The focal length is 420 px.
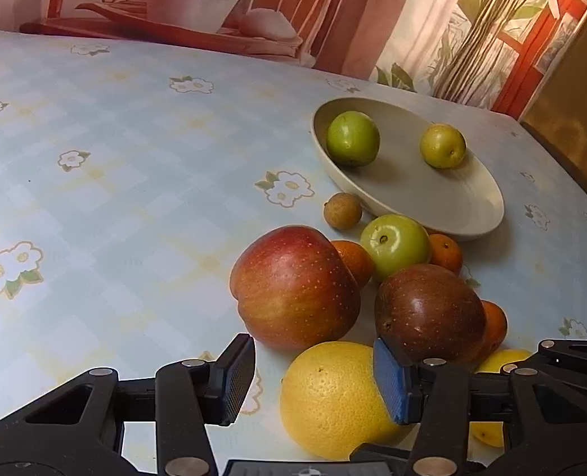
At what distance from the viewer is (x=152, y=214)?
10.53 inches

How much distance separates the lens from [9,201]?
9.26 inches

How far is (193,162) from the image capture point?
31.6 cm

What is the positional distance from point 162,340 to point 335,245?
4.60 inches

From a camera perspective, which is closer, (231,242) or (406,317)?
(406,317)

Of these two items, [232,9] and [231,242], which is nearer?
[231,242]

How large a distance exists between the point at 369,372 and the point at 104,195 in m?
0.206

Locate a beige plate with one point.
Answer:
(460, 225)

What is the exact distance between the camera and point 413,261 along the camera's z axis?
26.0 cm

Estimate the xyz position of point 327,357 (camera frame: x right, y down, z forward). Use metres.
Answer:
(0.015, 0.051, 0.177)

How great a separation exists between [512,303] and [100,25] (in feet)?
2.045

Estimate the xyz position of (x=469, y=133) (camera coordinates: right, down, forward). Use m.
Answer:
(0.244, -0.147, 0.541)

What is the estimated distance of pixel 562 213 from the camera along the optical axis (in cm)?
47.8

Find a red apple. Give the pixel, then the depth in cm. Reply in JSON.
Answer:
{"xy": [294, 288], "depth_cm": 19.8}

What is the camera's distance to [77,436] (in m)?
0.063

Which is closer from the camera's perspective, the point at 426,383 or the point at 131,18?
the point at 426,383

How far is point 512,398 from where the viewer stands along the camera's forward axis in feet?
0.271

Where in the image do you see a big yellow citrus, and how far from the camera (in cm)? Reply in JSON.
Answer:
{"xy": [330, 398], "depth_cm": 16.5}

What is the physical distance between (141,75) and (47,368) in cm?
31.3

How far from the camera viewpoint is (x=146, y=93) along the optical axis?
1.197ft
